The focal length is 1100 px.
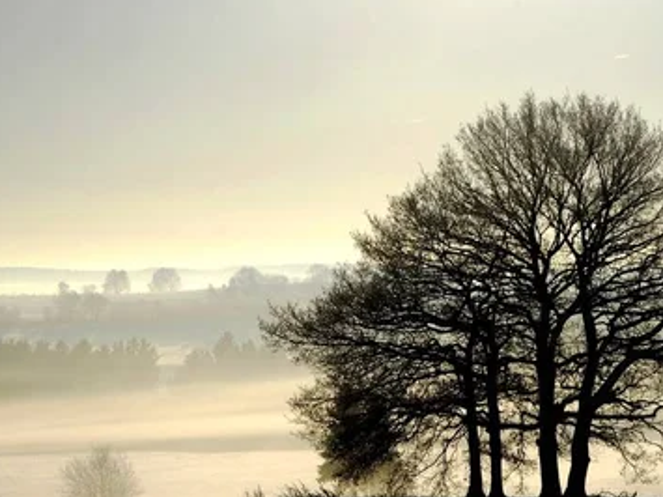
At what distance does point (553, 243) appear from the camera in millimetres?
34809

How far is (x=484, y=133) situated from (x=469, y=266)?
4284 millimetres

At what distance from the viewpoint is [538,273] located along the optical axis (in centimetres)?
3449

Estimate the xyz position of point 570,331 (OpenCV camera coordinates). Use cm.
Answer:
(795, 277, 3680)

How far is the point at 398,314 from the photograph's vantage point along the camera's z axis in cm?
3461

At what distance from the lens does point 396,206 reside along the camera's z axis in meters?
35.5

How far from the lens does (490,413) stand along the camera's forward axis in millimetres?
34912

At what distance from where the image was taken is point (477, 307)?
3469 cm

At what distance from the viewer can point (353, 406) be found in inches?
1389

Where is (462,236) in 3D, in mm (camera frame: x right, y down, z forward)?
(4063, -373, 34430)

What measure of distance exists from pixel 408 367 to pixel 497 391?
296 centimetres

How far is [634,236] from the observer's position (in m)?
34.4

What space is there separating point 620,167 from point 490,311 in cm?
594

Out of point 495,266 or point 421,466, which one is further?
point 421,466

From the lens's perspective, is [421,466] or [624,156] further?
[421,466]

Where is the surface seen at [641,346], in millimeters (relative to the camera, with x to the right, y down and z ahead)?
(9776, 3096, 34915)

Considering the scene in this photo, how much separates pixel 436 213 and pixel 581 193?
4.51m

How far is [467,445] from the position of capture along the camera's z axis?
120 ft

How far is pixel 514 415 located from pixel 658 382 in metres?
4.73

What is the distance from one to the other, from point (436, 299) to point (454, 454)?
5.88 meters
